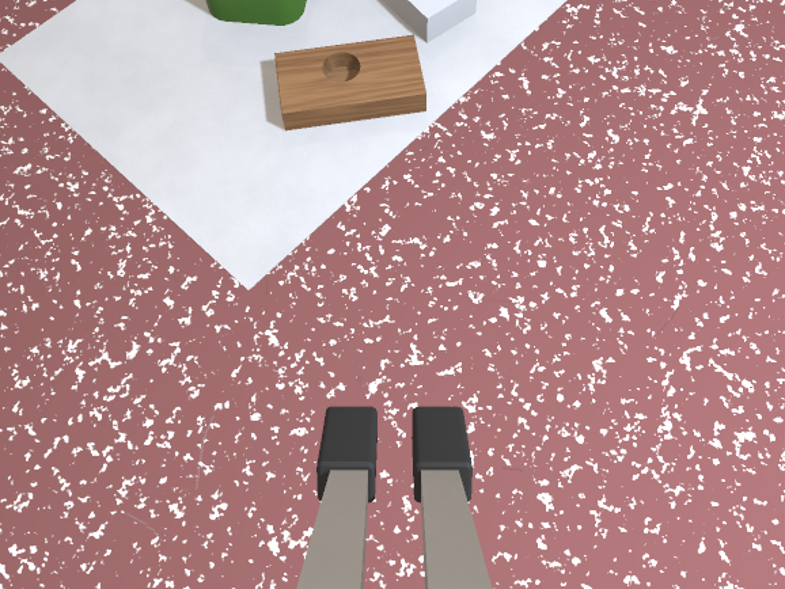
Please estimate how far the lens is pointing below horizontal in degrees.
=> 66
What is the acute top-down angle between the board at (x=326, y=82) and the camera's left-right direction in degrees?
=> 9
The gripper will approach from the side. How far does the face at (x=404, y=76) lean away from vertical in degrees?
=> 90
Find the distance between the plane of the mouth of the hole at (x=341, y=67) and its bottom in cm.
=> 1.2
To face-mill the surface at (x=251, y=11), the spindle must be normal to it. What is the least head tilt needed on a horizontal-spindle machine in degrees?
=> 0
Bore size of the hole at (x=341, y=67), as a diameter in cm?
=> 2.1
